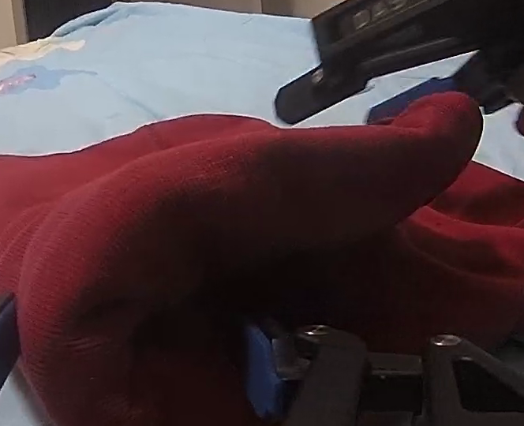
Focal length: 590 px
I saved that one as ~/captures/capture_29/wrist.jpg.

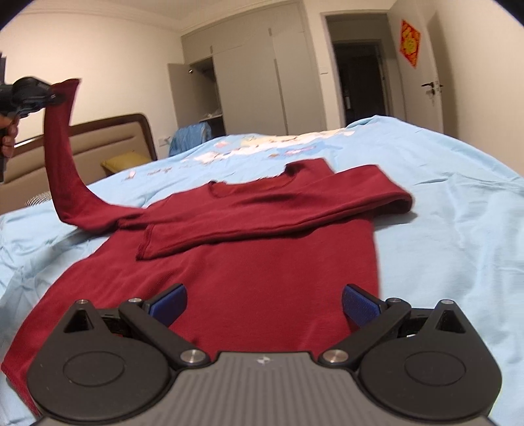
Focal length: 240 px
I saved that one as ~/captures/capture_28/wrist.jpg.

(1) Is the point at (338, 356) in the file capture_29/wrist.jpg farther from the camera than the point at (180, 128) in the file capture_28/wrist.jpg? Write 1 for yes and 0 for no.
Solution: 0
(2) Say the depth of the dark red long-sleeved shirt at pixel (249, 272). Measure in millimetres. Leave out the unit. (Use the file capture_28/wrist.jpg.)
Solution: 208
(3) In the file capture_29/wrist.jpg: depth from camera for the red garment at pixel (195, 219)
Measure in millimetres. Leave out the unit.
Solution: 126
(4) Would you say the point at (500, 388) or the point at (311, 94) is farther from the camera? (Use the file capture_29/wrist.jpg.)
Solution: point at (311, 94)
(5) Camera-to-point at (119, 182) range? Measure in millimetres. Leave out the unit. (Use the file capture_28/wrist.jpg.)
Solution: 1002
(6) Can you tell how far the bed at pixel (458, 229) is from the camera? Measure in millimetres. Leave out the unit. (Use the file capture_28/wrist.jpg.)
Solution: 210
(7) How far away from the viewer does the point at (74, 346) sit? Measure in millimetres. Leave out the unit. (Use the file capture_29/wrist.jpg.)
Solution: 115
